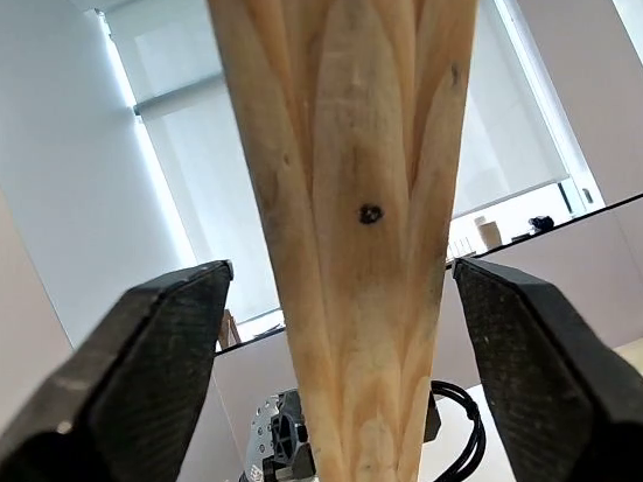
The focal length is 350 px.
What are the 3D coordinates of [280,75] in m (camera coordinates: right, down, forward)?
(-0.008, -0.032, 0.071)

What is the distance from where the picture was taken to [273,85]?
0.072 m

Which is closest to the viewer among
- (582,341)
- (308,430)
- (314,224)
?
(582,341)

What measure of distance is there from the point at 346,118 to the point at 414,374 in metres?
0.077

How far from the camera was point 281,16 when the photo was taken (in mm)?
68

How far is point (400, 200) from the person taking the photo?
0.261ft

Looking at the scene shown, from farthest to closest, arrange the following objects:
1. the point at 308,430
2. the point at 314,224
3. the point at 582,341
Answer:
the point at 308,430, the point at 314,224, the point at 582,341

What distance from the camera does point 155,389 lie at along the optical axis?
0.214 ft

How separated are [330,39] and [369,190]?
0.097 feet

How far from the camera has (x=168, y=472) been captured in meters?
0.070

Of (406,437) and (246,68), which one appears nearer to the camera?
(246,68)

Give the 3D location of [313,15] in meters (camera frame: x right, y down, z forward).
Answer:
(-0.001, -0.041, 0.068)

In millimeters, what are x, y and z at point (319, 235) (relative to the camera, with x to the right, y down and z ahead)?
(0, -1, 81)

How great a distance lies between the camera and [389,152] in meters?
0.075

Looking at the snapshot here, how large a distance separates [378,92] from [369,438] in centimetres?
10.6

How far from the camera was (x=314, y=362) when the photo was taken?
0.099 m

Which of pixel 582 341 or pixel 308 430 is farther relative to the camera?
pixel 308 430

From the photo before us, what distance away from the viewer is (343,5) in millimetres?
68

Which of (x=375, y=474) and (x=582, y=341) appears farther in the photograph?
(x=375, y=474)

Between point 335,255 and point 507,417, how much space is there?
0.050m

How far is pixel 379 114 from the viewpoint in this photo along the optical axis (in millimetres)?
73

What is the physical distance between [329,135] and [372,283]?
0.036 m
